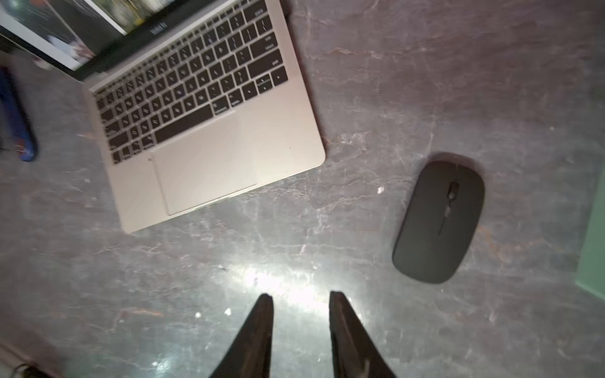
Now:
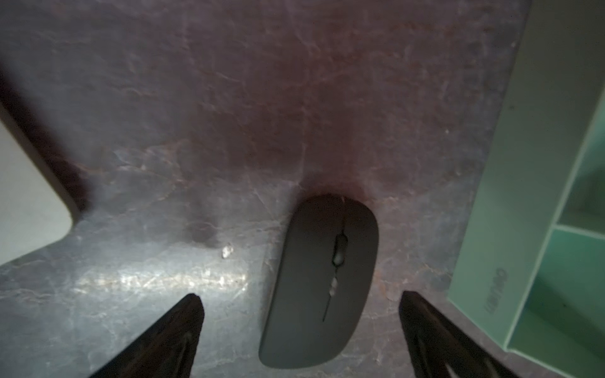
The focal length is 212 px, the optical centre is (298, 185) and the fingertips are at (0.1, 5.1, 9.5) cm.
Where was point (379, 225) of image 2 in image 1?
[487, 191]
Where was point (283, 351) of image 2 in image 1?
[408, 256]
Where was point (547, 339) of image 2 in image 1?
out of view
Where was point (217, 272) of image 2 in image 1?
[373, 201]
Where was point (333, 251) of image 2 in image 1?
[448, 190]
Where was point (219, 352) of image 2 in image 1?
[365, 254]
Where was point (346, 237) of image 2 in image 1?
[457, 184]
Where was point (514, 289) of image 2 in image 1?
out of view
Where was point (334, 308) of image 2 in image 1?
[447, 229]
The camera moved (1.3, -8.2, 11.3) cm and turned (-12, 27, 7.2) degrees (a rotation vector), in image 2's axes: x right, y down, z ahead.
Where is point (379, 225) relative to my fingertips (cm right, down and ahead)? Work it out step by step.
Match in image 1: (487, 191)
Lens distortion: small
With the camera's turn undone = (487, 191) rotated by (12, -27, -7.2) degrees = (353, 136)
Parallax in y = 136 - 225 = -89 px
Pixels from centre = 136 - 185 = -49 px
Depth = (focal length · move down - pixels from centre · move ahead) / parallax = (212 · (-8.2) - (-49) · 11.3) / (-89) = (-1738.4 - (-553.7)) / (-89) = -1184.7 / (-89) = 13.3 cm
Right of the camera = (x - centre x) · depth / focal length = (379 - 298) · 13.3 / 212 = 5.1 cm
Down from the camera = (y - centre y) · depth / focal length = (225 - 185) · 13.3 / 212 = 2.5 cm
Offset = (right, down, depth) - fingertips = (5.1, 2.5, 13.3) - (0.1, 5.1, 9.5) = (5.0, -2.6, 3.8) cm
Would closing now pinch that exact spot? no
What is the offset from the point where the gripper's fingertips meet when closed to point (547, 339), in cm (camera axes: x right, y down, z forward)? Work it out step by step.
Match in image 1: out of view, so can't triangulate
Estimated depth ≈ 14.2 cm
Right of the camera ≈ 16.7 cm
Down from the camera ≈ 9.6 cm
Offset = (right, down, depth) - fingertips = (16.7, 9.6, 14.2) - (0.1, 5.1, 9.5) = (16.6, 4.5, 4.7) cm
Would closing now pinch that exact spot? no
